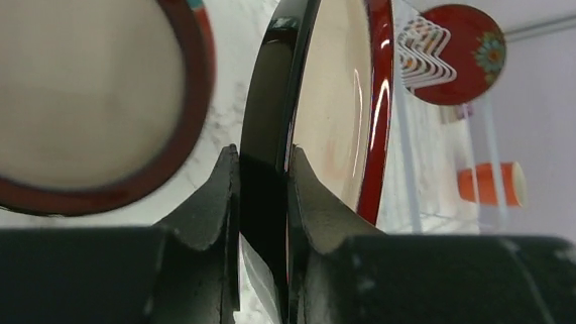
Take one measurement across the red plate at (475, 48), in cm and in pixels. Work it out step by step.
Physical size ≈ 15.3 cm
Edge pixels: (456, 104), (467, 5)
Size in the image = √((467 − 456)² + (104 − 5)²) = 100 px
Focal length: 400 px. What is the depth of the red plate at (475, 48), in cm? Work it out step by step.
Distance = focal length × physical size / size in the image = 400 × 15.3 / 100 = 61.2 cm
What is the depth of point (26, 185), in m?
0.21
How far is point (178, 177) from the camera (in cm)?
32.7
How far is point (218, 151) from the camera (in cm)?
36.1
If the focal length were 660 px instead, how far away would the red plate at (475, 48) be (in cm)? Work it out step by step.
Distance = focal length × physical size / size in the image = 660 × 15.3 / 100 = 101.0 cm
